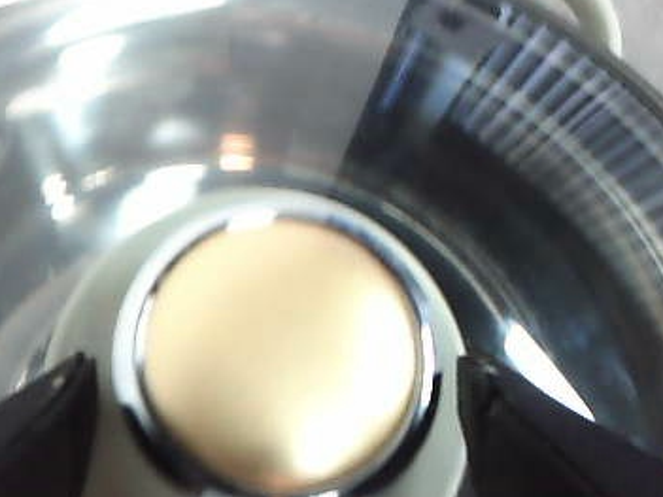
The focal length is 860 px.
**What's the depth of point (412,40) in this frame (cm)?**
Roughly 22.6 cm from the viewpoint.

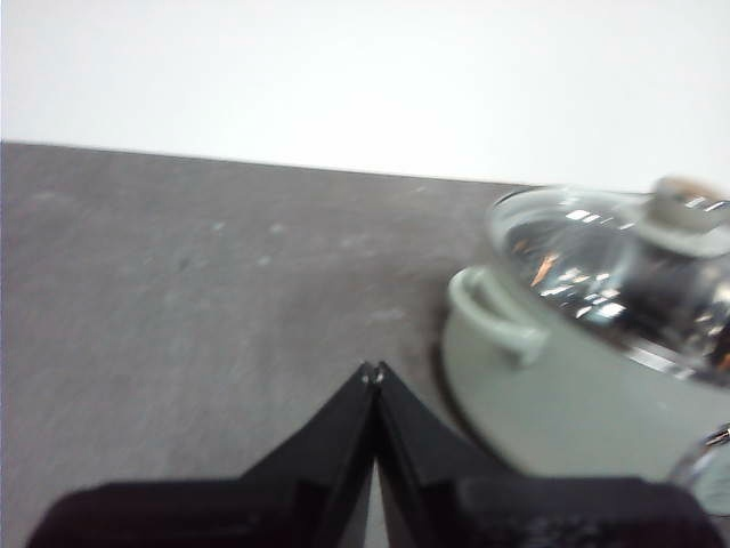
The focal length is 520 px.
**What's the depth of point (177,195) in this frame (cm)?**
Roughly 62.7 cm from the viewpoint.

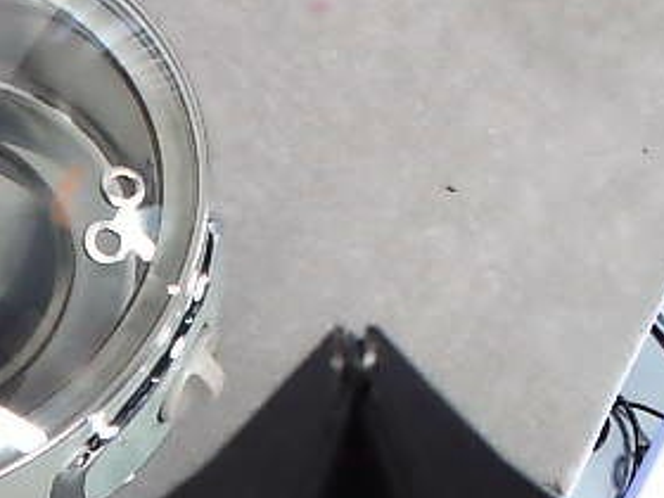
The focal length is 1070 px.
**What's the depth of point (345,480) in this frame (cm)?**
Roughly 11.3 cm from the viewpoint.

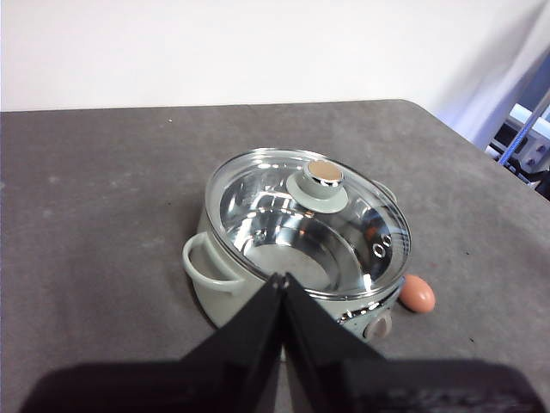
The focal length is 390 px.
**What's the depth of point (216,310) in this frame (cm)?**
Roughly 41.6 cm from the viewpoint.

